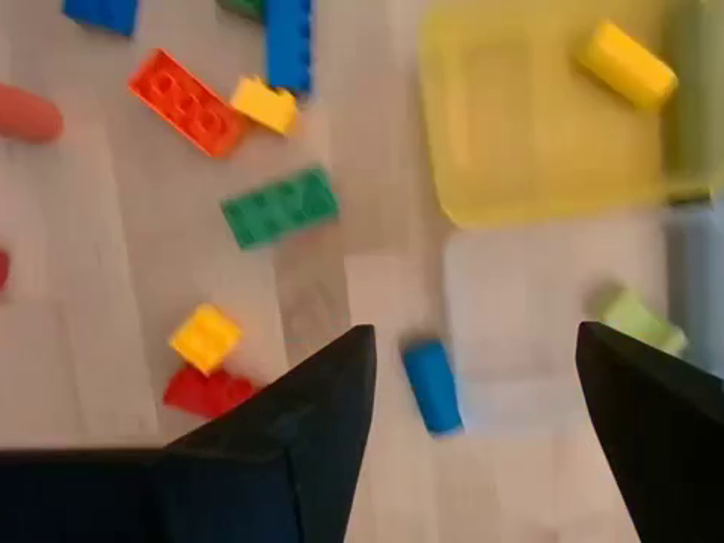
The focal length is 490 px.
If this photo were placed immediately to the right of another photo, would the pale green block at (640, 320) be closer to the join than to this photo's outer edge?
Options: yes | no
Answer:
no
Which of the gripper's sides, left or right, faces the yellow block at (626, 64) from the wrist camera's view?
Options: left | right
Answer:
right
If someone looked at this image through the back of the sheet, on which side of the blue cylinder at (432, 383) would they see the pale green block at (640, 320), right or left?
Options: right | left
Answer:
left
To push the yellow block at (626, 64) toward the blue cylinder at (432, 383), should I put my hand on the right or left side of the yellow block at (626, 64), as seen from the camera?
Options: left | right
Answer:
right
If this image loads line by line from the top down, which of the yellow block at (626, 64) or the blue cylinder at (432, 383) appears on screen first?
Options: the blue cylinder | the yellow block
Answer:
the yellow block
